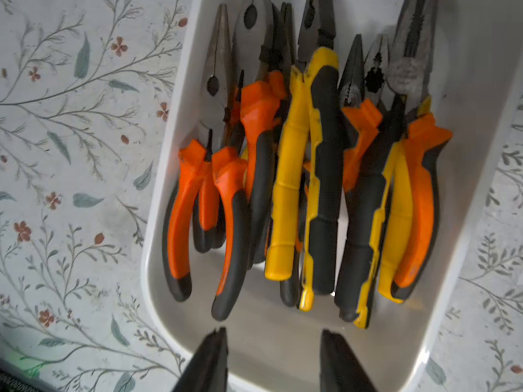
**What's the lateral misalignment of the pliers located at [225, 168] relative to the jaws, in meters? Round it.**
The off-center distance of the pliers located at [225, 168] from the gripper centerline is 0.03 meters left.

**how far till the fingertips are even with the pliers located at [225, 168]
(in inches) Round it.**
Looking down the gripper's axis, the fingertips are behind the pliers located at [225, 168] by 4 inches.

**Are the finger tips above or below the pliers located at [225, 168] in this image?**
In the image, the finger tips are below the pliers located at [225, 168].

